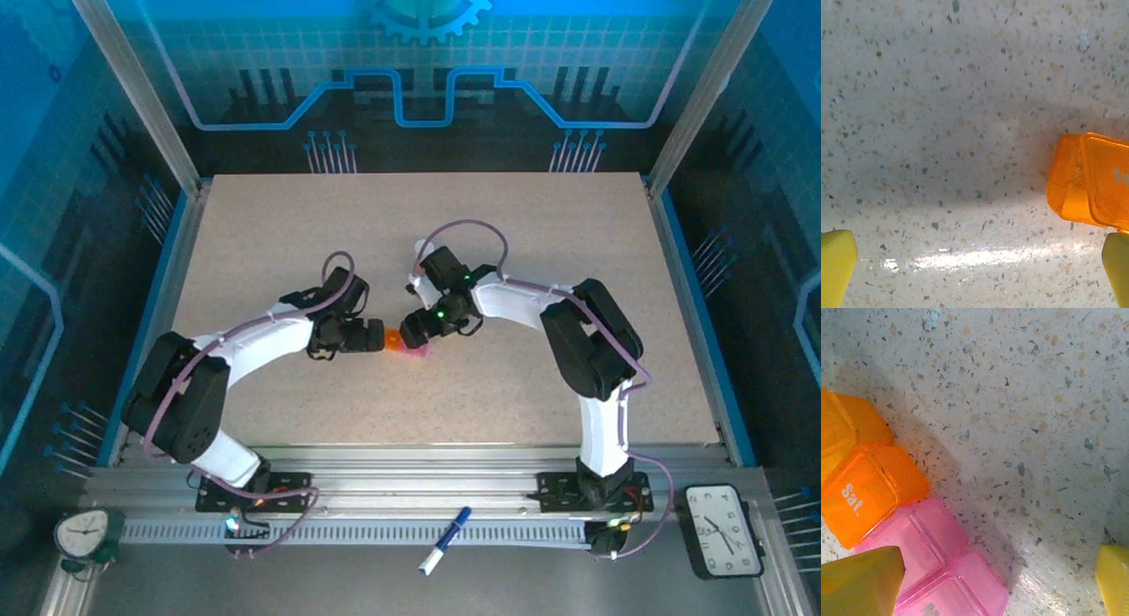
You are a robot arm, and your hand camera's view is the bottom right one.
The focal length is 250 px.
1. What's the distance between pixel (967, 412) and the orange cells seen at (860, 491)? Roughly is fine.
52 millimeters
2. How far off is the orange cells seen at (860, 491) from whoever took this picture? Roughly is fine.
99 millimeters
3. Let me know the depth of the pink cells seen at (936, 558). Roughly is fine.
92 millimeters
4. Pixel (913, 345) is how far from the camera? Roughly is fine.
111 millimeters
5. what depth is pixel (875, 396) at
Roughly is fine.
122 millimeters
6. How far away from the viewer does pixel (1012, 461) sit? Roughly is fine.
99 millimeters
